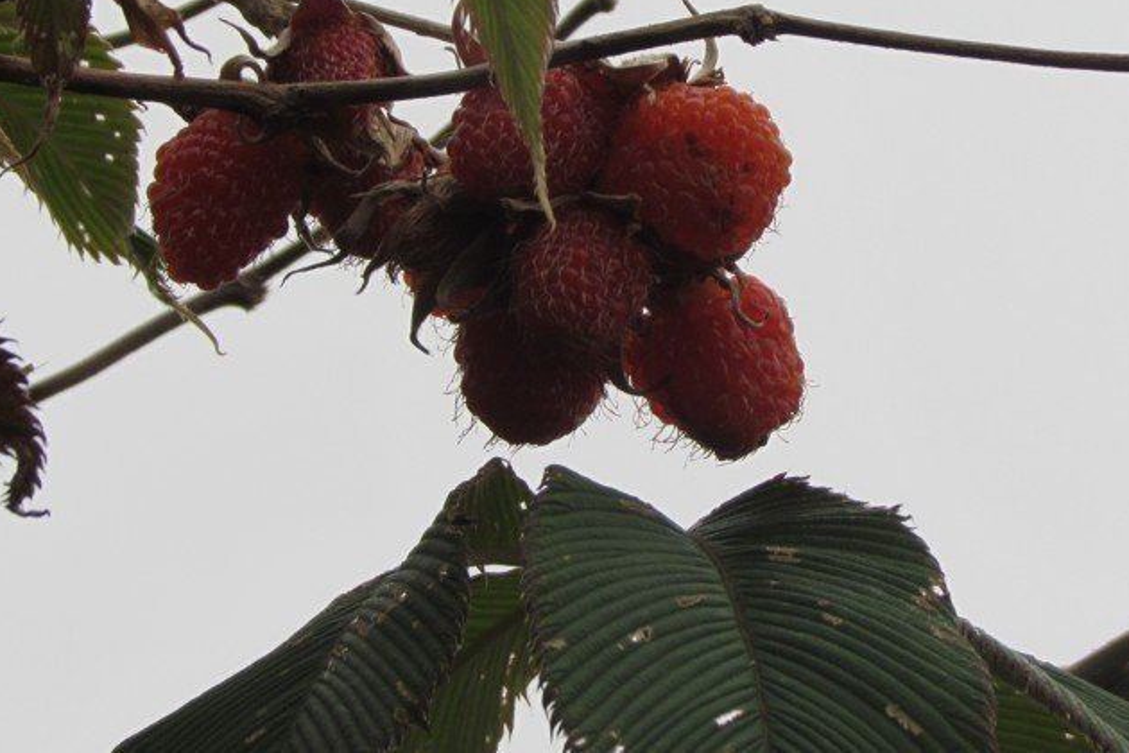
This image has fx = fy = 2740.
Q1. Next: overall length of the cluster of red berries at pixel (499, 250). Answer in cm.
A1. 6.2

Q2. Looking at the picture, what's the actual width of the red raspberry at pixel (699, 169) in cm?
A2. 1.8

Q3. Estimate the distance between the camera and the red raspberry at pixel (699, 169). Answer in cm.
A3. 26.5

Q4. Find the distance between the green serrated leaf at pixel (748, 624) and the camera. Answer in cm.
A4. 24.0

